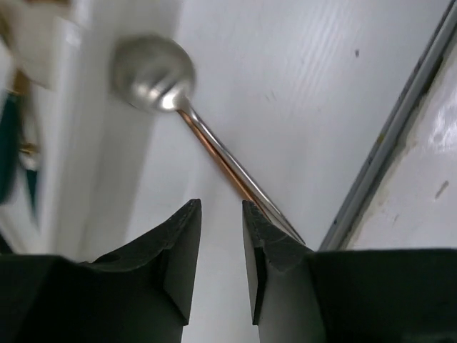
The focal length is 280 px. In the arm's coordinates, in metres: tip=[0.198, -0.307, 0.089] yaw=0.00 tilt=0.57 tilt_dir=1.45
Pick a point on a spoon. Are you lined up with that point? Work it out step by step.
Spoon: pixel (153, 69)
Spot straight below the gripper: (215, 166)
Offset right in the picture ≈ -0.041 m
Offset up in the picture ≈ 0.071 m
Picture right, in the arm's axes = (cos(yaw), sin(yaw)) = (cos(0.00), sin(0.00)) = (1.000, 0.000)
Picture up, in the arm's axes = (-sin(yaw), cos(yaw)) = (0.000, 1.000)
Move = offset right · picture right + offset up · picture up = -0.041 · (1.000, 0.000) + 0.071 · (0.000, 1.000) = (-0.041, 0.071) m
New position = tip + move = (0.198, -0.307) + (-0.041, 0.071) = (0.157, -0.236) m
Distance to move = √((-0.041)² + 0.071²) = 0.082 m
Lined up (within 0.02 m)? 0.082 ≥ 0.02, so no
